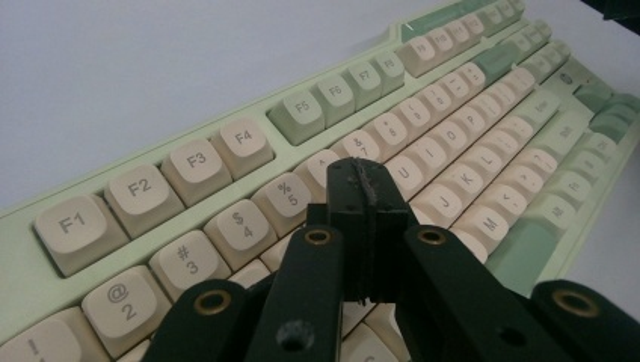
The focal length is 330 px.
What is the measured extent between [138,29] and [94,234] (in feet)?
0.491

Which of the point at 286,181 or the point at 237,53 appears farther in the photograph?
the point at 237,53

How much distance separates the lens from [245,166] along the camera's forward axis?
117 millimetres

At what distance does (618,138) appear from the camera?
189 mm

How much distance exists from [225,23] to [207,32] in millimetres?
16

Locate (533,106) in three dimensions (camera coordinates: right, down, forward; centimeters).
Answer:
(12.1, -4.2, 18.4)

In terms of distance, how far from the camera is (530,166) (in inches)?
6.26

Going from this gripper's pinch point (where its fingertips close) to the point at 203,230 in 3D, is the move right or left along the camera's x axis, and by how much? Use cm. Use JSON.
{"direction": "left", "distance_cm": 4.6}

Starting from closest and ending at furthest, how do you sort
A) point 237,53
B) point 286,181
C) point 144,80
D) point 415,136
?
point 286,181
point 415,136
point 144,80
point 237,53

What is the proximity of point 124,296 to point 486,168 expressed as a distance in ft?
0.480

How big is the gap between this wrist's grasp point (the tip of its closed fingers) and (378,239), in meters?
0.038

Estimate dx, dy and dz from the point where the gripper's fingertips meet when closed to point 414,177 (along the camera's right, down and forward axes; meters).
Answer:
(0.029, -0.004, 0.023)

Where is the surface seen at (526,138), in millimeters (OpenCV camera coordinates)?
(106, -22, 167)

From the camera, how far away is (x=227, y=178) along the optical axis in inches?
4.49

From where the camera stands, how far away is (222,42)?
20.0 centimetres

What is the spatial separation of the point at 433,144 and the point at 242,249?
96mm

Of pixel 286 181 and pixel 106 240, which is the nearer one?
pixel 106 240

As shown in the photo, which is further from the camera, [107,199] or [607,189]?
[607,189]

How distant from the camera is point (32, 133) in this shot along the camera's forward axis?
0.142 meters

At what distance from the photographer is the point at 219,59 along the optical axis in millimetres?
191

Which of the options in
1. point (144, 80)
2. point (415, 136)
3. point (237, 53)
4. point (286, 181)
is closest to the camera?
point (286, 181)

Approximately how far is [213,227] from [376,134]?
7.5cm

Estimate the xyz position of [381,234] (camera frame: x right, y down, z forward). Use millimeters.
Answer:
(14, 12, 76)

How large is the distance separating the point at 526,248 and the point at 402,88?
0.303ft

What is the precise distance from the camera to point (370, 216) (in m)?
0.075

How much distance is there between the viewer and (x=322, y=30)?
0.751 feet

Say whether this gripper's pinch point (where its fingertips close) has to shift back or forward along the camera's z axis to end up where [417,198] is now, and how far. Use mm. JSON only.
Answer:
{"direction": "forward", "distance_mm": 23}
